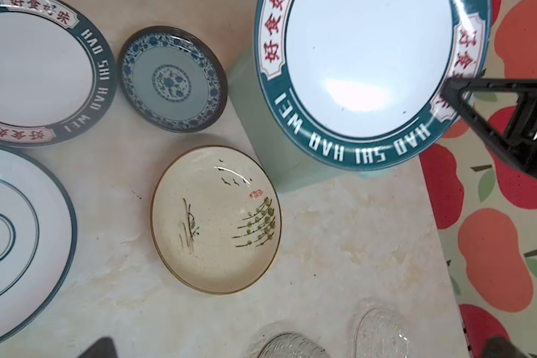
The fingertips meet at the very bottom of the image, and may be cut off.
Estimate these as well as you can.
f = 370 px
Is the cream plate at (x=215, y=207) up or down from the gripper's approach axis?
down

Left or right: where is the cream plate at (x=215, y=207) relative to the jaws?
left

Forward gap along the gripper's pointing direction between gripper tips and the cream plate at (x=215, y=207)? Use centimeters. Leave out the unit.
34.7

